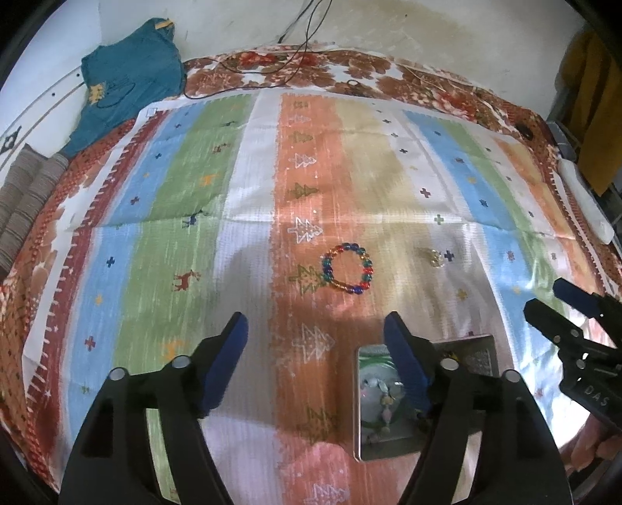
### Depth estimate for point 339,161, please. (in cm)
about 35.6 centimetres

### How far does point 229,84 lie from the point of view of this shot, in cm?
about 51.0 centimetres

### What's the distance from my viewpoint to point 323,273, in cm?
about 25.9 centimetres

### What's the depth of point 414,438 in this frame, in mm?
about 167 millimetres

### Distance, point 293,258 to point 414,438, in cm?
about 23.3 centimetres

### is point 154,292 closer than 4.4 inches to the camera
no

